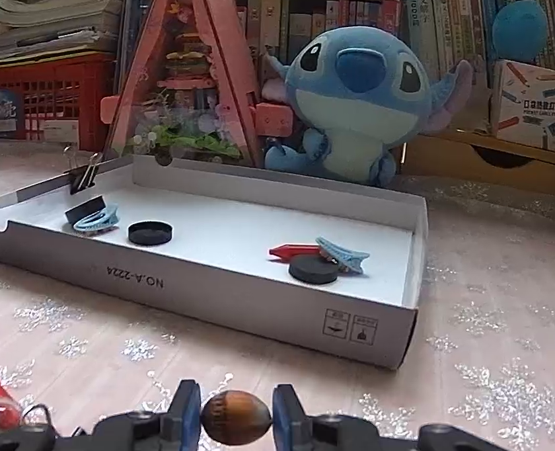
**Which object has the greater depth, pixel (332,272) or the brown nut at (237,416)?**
Pixel (332,272).

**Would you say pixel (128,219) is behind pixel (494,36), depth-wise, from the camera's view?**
Nope.

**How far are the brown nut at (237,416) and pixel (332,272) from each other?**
21.1 cm.

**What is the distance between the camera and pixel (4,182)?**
49.0 cm.

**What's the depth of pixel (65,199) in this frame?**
41.1 cm.

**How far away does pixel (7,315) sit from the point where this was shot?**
24.9 cm.

